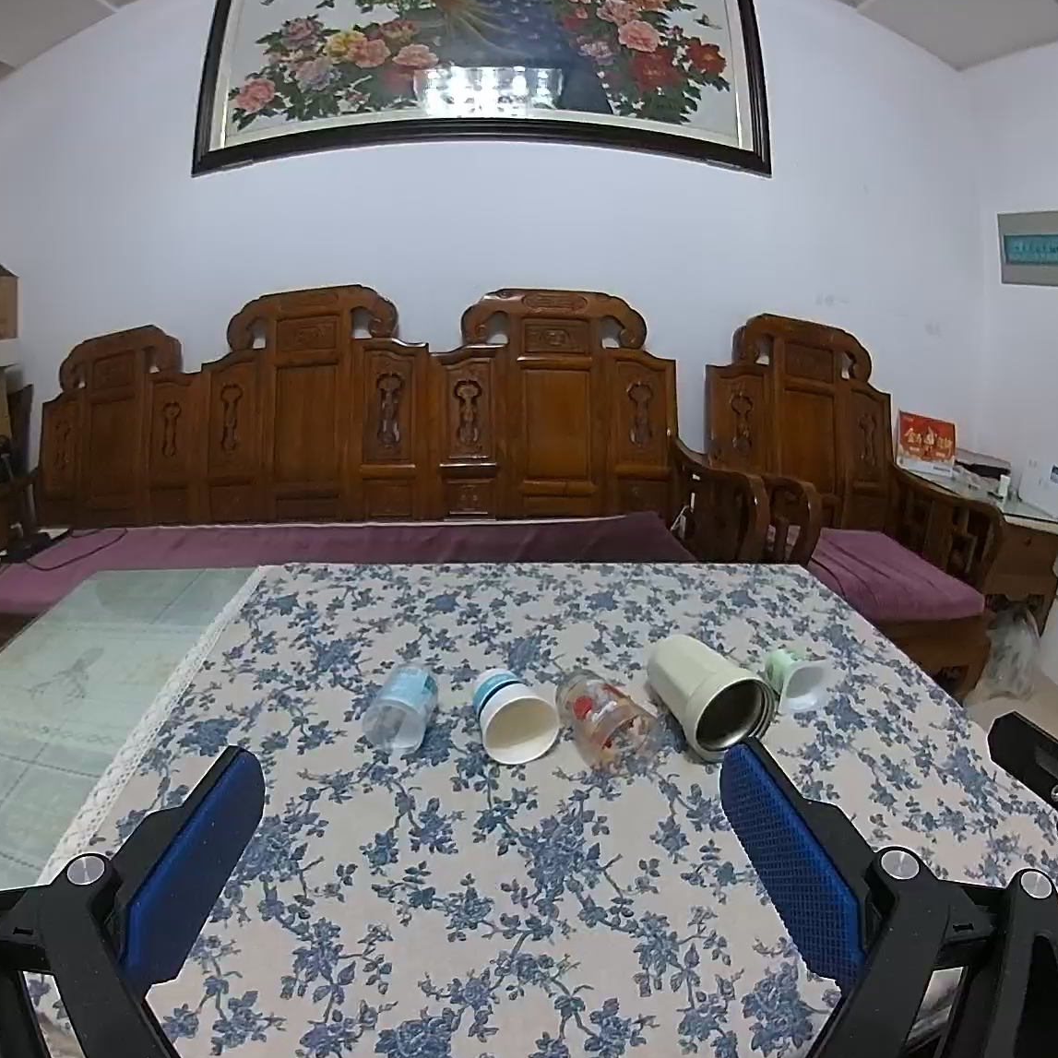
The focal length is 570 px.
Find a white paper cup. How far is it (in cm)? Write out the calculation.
Location: (518, 719)
Opposite edges: (479, 723), (553, 704)
Apparent span = √((553 − 479)² + (723 − 704)²) = 76 px
Physical span ≈ 6.9 cm
Depth = focal length × physical span ÷ apparent span = 570 × 6.9 ÷ 76 = 51.8 cm
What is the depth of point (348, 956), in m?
0.314
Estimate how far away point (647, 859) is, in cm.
39.8
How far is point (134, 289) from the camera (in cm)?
140.2
